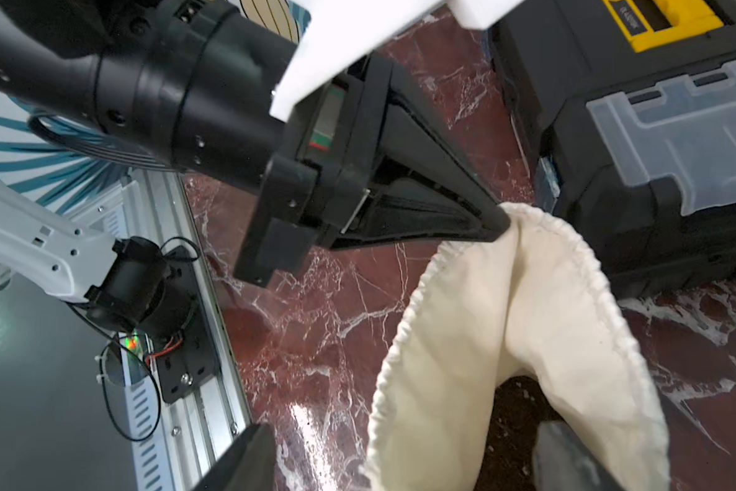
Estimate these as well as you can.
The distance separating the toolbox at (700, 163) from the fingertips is two hundred eighty-nine millimetres.
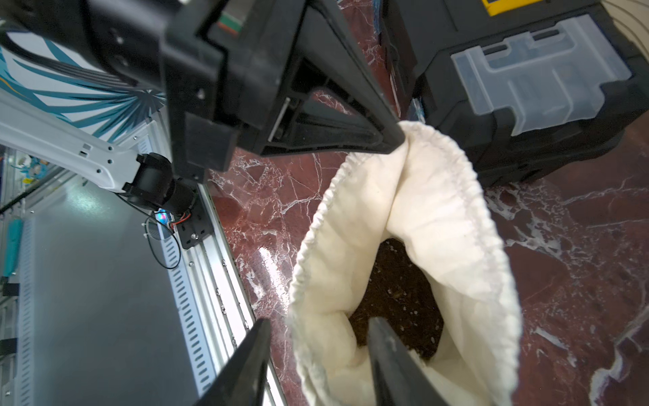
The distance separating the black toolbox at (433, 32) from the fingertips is three hundred twenty-nine millimetres.
